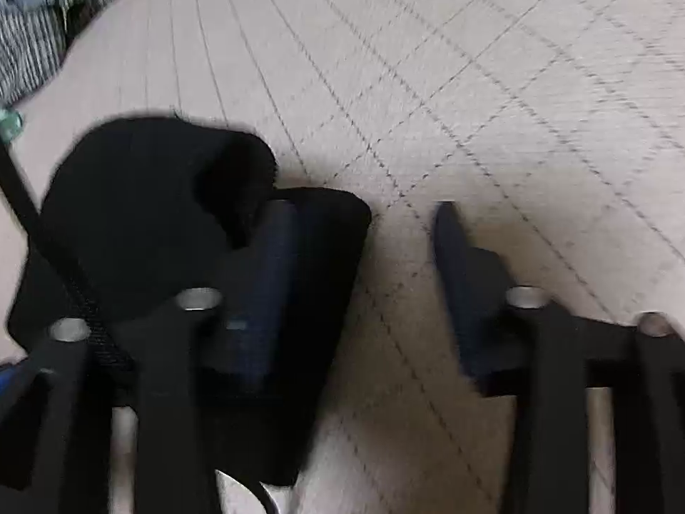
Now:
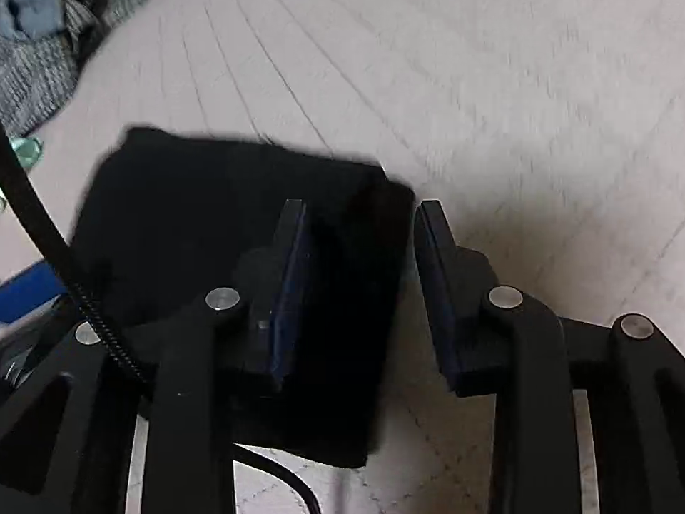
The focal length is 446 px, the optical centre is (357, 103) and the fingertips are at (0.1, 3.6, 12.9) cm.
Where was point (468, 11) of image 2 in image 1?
[459, 19]
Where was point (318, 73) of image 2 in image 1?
[296, 70]
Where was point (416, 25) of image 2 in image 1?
[404, 29]
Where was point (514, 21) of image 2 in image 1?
[506, 34]
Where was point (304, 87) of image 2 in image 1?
[280, 82]
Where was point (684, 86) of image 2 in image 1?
[680, 116]
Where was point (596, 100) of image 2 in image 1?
[585, 121]
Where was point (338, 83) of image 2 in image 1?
[316, 81]
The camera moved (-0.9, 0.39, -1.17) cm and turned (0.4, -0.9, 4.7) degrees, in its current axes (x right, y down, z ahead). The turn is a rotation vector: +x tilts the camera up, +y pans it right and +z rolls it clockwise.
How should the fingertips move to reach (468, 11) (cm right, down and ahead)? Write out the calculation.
Match in image 1: (459, 19)
Lens distortion: small
Without the rotation = (459, 19) rotated by (-0.4, 0.9, -4.7) degrees = (459, 14)
Parallax in x = 459 - 468 = -9 px, too small to triangulate
Depth ≈ 27.2 cm
Right of the camera ≈ 7.0 cm
Down from the camera ≈ -5.8 cm
Offset = (right, down, depth) - fingertips = (7.0, -5.8, 27.2) - (0.1, 3.6, 12.9) = (6.9, -9.4, 14.3) cm
Would the fingertips close on that exact spot? no
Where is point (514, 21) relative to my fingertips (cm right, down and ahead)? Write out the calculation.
Match in image 1: (506, 34)
Lens distortion: small
Without the rotation = (506, 34) rotated by (-0.4, 0.9, -4.7) degrees = (508, 25)
Parallax in x = 508 - 514 = -6 px, too small to triangulate
Depth ≈ 24.9 cm
Right of the camera ≈ 9.2 cm
Down from the camera ≈ -4.8 cm
Offset = (right, down, depth) - fingertips = (9.2, -4.8, 24.9) - (0.1, 3.6, 12.9) = (9.1, -8.4, 12.0) cm
Would the fingertips close on that exact spot? no
